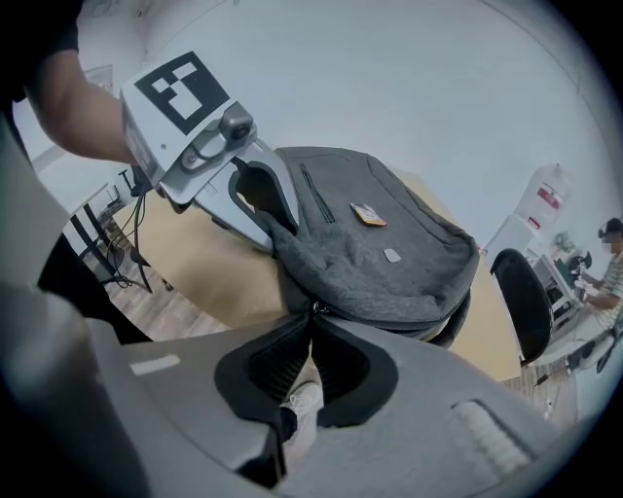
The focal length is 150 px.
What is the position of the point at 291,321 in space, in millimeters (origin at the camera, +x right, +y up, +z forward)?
(-13, -51, 90)

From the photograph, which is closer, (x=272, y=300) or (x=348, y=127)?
(x=272, y=300)

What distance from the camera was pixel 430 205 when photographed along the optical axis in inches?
15.48

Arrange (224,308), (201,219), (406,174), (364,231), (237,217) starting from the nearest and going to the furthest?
(237,217) < (224,308) < (364,231) < (201,219) < (406,174)

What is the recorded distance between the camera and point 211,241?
205 millimetres

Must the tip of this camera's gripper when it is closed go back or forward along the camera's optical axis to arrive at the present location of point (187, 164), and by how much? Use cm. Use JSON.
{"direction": "back", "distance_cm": 2.5}

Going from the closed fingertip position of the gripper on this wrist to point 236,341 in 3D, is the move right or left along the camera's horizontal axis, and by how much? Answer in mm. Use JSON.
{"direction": "left", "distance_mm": 30}

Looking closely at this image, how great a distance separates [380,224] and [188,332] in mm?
304

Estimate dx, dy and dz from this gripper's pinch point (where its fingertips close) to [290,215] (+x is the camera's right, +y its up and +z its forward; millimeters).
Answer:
(-17, 87, 59)

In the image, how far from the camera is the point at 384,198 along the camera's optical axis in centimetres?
26.1

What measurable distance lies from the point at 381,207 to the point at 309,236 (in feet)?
0.50

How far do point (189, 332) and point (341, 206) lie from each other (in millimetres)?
281

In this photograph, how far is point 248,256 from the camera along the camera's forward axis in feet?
0.62

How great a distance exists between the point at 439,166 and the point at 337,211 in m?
0.92

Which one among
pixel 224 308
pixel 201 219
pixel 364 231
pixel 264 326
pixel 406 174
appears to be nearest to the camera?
pixel 264 326

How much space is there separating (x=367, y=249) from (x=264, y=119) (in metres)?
1.17

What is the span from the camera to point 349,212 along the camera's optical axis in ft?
0.75

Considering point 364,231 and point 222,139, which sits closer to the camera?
point 222,139

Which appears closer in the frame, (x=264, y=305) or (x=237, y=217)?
(x=237, y=217)

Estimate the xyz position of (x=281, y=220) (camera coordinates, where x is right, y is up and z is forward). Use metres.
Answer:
(-0.036, 0.029, 0.171)

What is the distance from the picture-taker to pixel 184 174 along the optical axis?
0.279 feet

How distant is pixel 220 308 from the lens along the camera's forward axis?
0.464 ft

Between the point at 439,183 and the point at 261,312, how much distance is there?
1.10 meters

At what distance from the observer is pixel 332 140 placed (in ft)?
2.61

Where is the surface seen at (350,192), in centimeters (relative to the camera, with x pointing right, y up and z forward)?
(7.4, 10.1, 26.4)

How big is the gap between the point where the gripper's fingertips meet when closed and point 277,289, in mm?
65

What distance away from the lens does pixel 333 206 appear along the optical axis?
232mm
